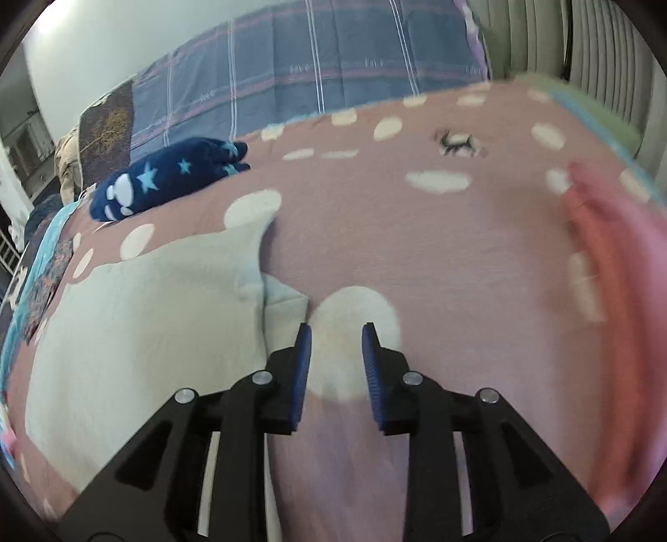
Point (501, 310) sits 13 cm from the camera.
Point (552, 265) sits 14 cm from the camera.
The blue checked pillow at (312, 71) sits 68 cm from the camera.
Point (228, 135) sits 75 cm from the camera.
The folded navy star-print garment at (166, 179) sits 36 cm from the camera.
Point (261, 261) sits 21 cm from the camera.
